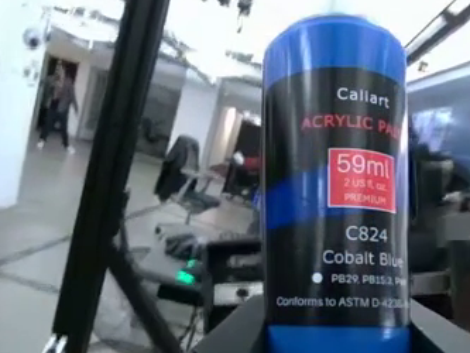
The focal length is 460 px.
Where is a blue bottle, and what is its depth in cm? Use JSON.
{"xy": [336, 204], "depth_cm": 9.0}
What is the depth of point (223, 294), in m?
0.234
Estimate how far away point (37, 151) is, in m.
5.467
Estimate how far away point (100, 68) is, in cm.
508.6
